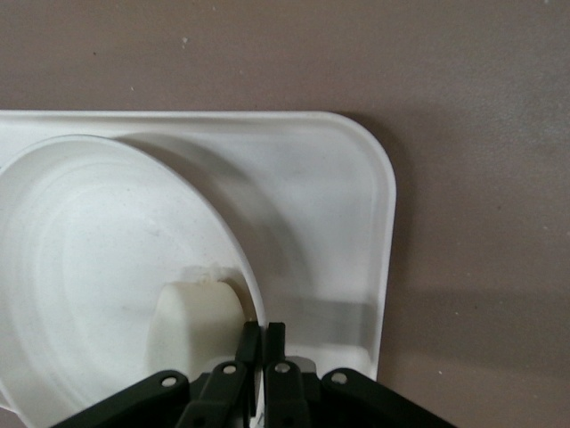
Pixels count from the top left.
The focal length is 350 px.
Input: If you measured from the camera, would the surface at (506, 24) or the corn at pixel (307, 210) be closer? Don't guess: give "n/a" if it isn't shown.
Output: n/a
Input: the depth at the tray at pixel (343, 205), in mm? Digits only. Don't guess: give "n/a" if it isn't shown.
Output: 161
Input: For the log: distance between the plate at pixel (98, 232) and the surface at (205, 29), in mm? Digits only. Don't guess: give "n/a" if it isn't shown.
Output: 132
